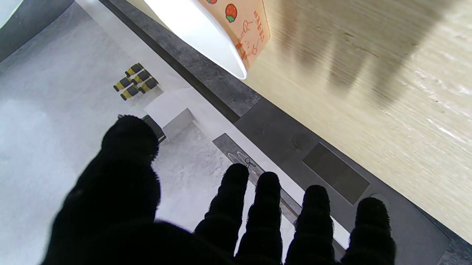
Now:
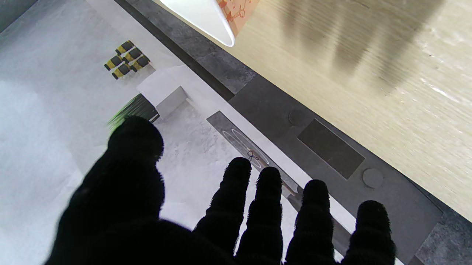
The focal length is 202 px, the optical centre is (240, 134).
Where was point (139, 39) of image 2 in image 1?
[148, 61]
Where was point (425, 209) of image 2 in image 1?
[432, 236]
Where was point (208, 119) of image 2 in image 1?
[213, 141]
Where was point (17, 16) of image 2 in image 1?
[30, 37]
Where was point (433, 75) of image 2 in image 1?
[439, 117]
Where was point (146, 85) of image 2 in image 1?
[153, 106]
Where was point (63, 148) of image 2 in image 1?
[68, 167]
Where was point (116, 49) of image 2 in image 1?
[126, 71]
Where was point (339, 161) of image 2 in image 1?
[344, 185]
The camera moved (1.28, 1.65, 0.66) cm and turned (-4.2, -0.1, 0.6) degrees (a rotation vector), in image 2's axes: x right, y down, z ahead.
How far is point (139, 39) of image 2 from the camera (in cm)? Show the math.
Same point in image 1: (148, 61)
Lens distortion: small
With the camera's turn undone = (148, 61) rotated by (4.2, 0.1, -0.6) degrees = (145, 45)
Disparity in x = 145 − 139 = 6 px, too small to triangulate
Estimated depth ≈ 54.2 cm
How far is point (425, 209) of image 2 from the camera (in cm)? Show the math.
Same point in image 1: (432, 236)
Lens distortion: small
With the camera's turn undone = (432, 236) rotated by (4.2, 0.1, -0.6) degrees = (427, 216)
Disparity in y = 216 − 209 = 7 px, too small to triangulate
Estimated depth ≈ 34.8 cm
